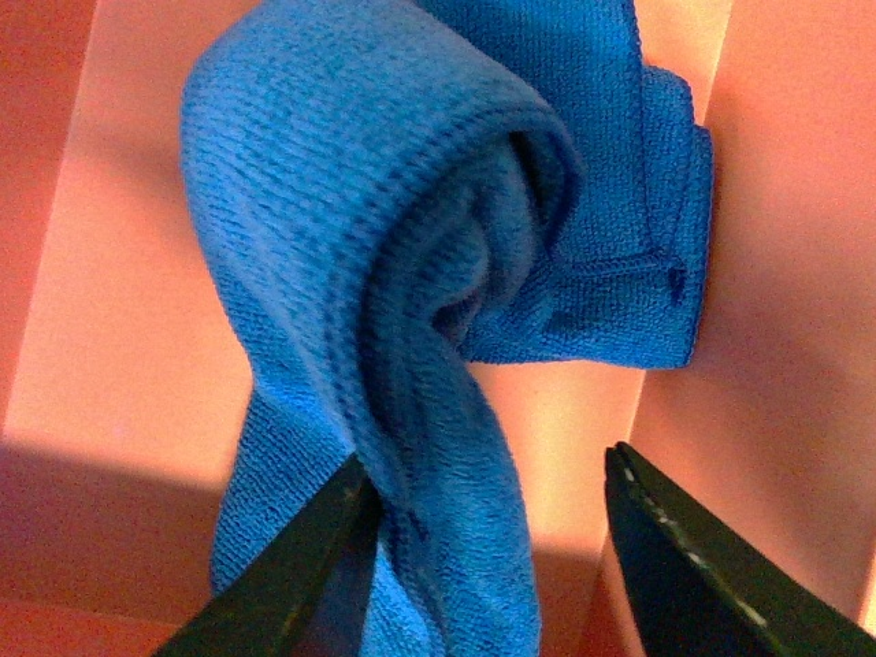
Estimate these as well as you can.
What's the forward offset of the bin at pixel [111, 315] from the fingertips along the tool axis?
0.079 m
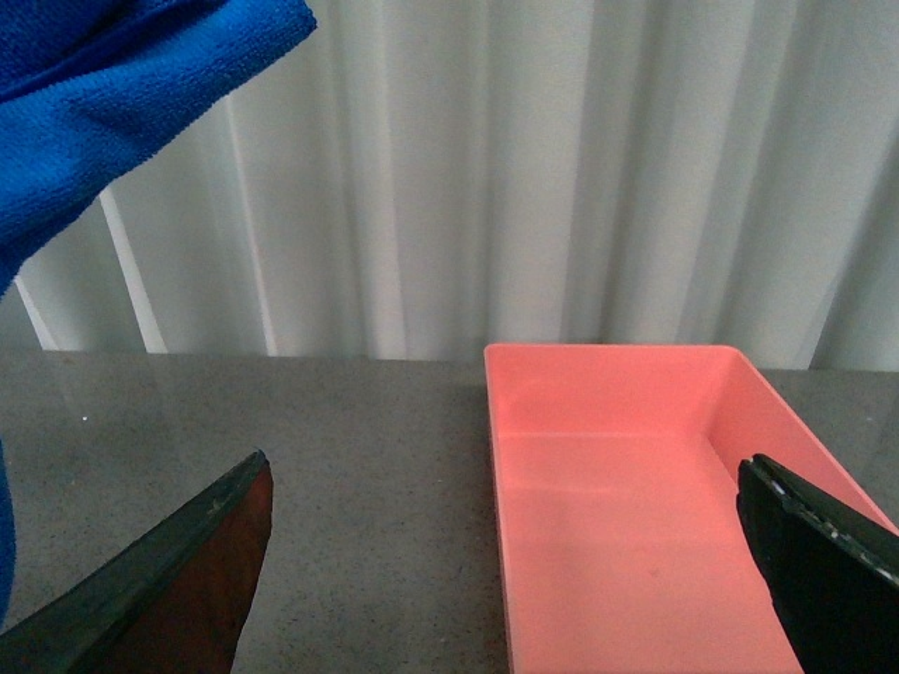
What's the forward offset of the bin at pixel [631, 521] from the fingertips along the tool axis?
0.261 m
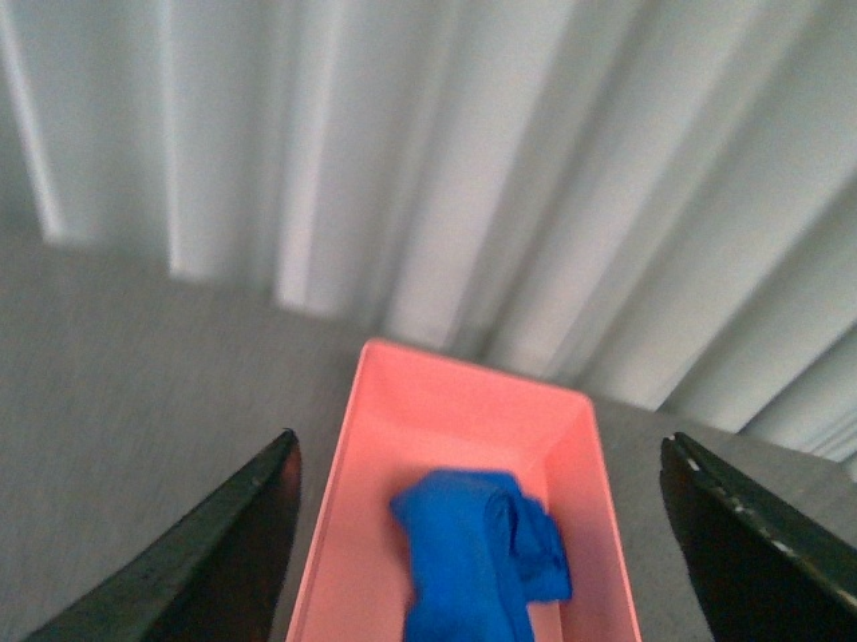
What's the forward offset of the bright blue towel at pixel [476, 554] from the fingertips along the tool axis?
0.195 m
